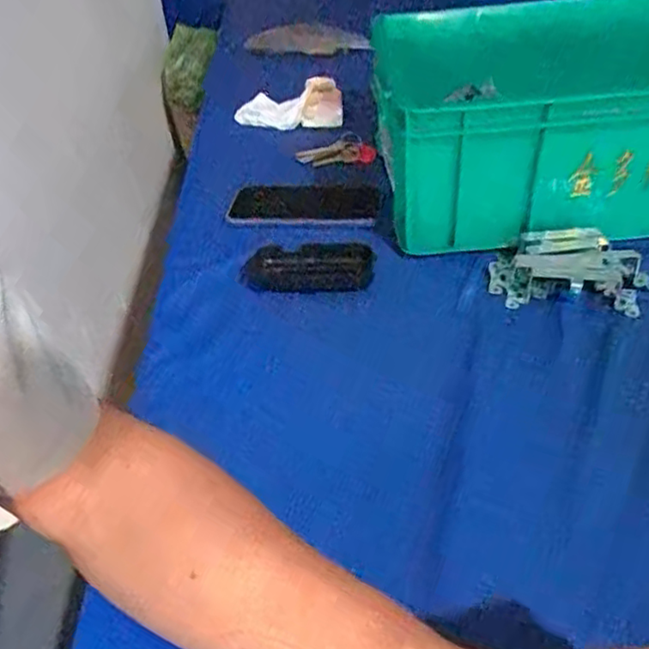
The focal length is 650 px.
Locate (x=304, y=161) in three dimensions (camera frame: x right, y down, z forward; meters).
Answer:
(-0.026, -0.207, 0.825)

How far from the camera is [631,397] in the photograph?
1.816 ft

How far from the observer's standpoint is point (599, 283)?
0.543m

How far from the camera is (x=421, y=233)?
66.4 cm

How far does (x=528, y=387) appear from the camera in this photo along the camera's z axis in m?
0.580

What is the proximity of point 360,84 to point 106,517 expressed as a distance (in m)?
0.789

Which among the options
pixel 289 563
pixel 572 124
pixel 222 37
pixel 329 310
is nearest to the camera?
pixel 289 563

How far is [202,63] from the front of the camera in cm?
146.6

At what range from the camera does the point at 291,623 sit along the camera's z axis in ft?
0.989

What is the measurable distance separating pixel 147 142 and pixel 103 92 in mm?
153

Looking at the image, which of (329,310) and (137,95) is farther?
(137,95)

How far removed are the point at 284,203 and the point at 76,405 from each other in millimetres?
443

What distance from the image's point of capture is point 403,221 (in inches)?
26.56

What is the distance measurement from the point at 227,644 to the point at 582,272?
0.393 metres

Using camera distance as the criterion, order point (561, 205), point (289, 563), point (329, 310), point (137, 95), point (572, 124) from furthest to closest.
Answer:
1. point (137, 95)
2. point (561, 205)
3. point (329, 310)
4. point (572, 124)
5. point (289, 563)

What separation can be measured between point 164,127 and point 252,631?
152.5cm

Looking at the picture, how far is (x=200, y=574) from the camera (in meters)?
0.319

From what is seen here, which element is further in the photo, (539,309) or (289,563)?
(539,309)

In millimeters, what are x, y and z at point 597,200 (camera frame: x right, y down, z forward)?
(273, -124, 653)

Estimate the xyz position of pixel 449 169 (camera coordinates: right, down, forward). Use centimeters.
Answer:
(11.1, -13.8, 58.1)

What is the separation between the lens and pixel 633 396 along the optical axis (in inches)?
21.76

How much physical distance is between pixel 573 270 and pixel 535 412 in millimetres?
129
